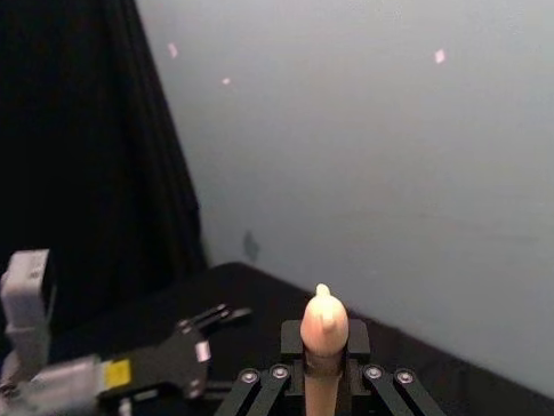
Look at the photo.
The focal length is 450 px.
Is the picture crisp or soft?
Rather soft and grainy
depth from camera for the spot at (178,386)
40.2 cm.
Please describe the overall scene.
A black gripper at the bottom of the view holds a pale, upright object with a rounded top and a small tip. At the lower left is a robot arm with grey and black parts and a yellow label, near a dark surface. Behind are a black curtain and a plain grey wall with a few small pale marks.
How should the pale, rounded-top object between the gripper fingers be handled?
Hold it firmly but gently, with just enough grip to stop it slipping or tilting.
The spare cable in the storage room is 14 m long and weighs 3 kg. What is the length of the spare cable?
14 m
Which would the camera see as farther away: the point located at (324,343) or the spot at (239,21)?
The spot at (239,21).
